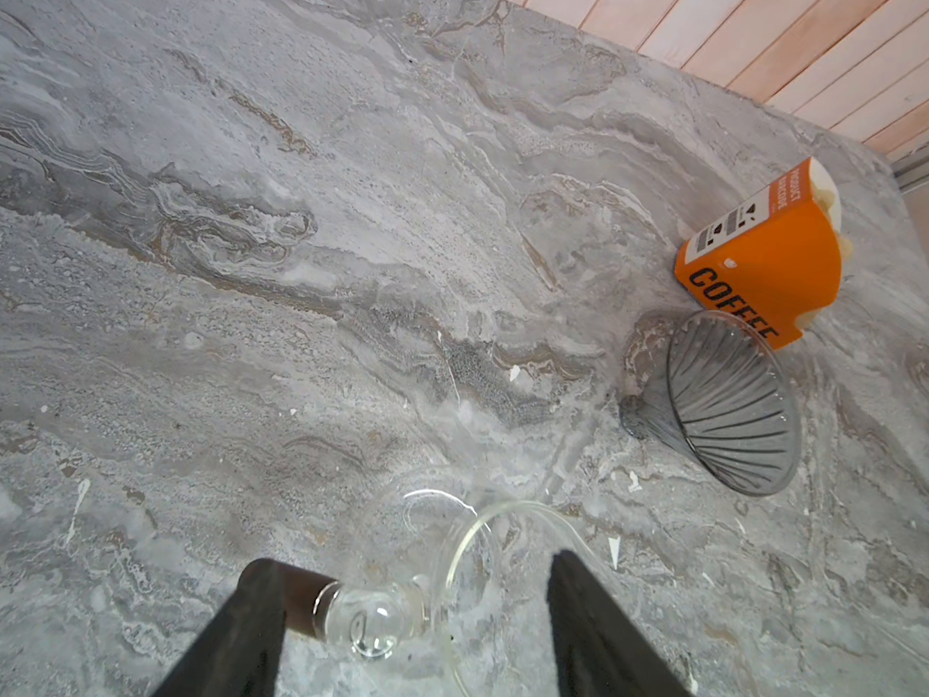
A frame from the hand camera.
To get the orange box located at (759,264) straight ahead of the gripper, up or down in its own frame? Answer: down
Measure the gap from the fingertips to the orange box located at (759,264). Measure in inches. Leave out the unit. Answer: 16.3
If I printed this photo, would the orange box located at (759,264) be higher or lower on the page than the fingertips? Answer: higher
